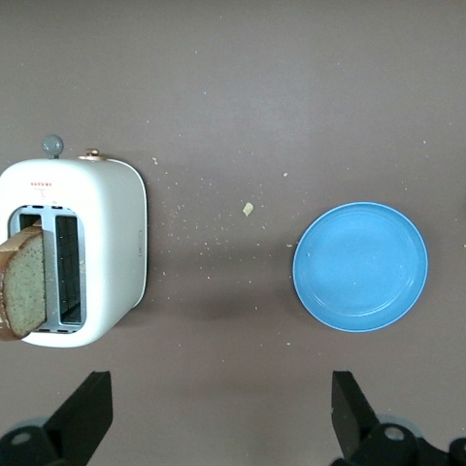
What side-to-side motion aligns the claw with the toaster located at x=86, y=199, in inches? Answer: 6.6 in to the left.
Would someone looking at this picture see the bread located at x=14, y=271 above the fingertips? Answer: Yes.
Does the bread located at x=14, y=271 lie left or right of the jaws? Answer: Left.
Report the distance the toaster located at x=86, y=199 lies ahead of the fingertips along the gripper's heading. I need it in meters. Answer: 0.258 m.
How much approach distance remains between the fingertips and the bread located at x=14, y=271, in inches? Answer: 8.3 in.
